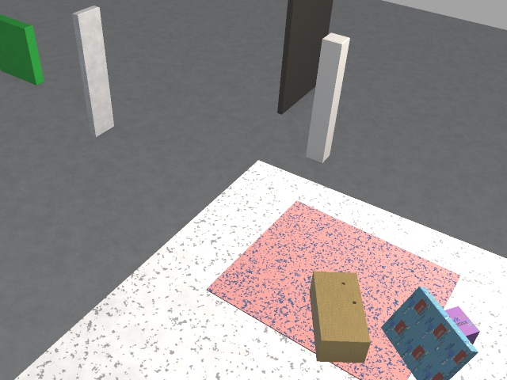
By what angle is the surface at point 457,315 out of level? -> 0 degrees
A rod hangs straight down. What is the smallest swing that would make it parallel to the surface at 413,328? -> 32 degrees
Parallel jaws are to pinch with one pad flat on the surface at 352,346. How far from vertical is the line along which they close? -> 90 degrees
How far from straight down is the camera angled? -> 52 degrees
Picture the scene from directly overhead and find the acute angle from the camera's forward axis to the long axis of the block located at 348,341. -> 2 degrees
